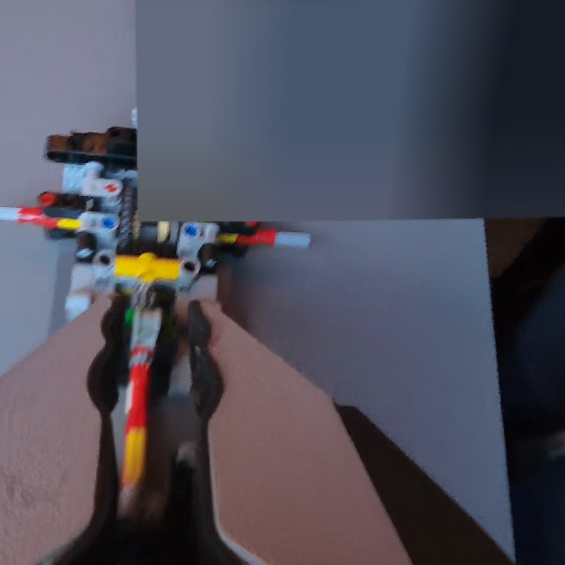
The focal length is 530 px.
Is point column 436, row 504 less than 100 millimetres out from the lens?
yep

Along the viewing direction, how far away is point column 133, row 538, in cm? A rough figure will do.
about 13 centimetres

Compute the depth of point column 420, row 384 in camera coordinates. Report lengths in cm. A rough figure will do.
about 24 centimetres

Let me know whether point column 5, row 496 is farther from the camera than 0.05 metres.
yep

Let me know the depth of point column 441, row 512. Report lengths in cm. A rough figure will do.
about 8 centimetres

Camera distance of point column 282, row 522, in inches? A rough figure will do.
about 3 inches

